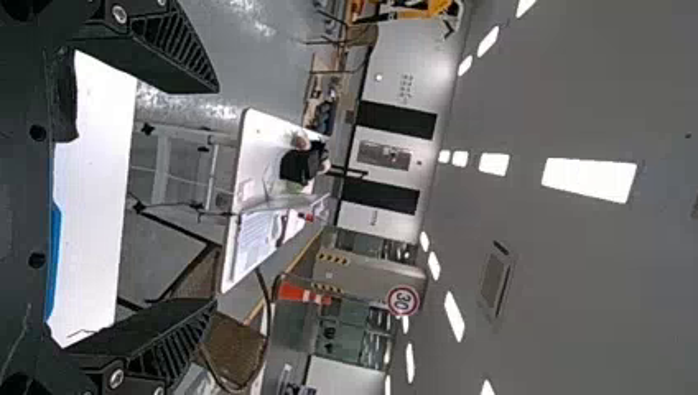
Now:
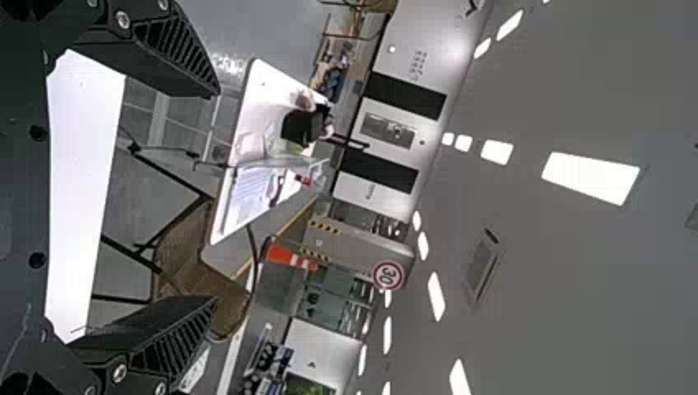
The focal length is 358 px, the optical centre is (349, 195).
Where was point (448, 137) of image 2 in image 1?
[444, 154]
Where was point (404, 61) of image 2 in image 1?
[391, 87]
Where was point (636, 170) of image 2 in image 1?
[633, 166]
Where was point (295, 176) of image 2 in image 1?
[298, 214]
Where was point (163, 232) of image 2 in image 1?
[174, 285]
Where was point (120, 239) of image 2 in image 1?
[132, 297]
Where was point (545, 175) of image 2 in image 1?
[545, 181]
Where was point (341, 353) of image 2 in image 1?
[365, 386]
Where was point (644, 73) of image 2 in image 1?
[624, 72]
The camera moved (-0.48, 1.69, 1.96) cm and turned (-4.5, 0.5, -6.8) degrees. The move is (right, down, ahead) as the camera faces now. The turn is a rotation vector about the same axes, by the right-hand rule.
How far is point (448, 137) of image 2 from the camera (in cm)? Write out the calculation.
Match in image 1: (444, 154)
Lens distortion: small
Without the rotation = (444, 154) rotated by (4.5, -0.5, 6.8) degrees = (448, 137)
Disparity in x = 448 − 448 = 0 px, too small to triangulate
Depth by eye ≈ 869.1 cm
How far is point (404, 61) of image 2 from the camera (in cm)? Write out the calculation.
Match in image 1: (391, 87)
Lens distortion: small
Without the rotation = (391, 87) rotated by (4.5, -0.5, 6.8) degrees = (403, 61)
Disparity in x = 403 − 404 = -1 px, too small to triangulate
Depth by eye ≈ 909.9 cm
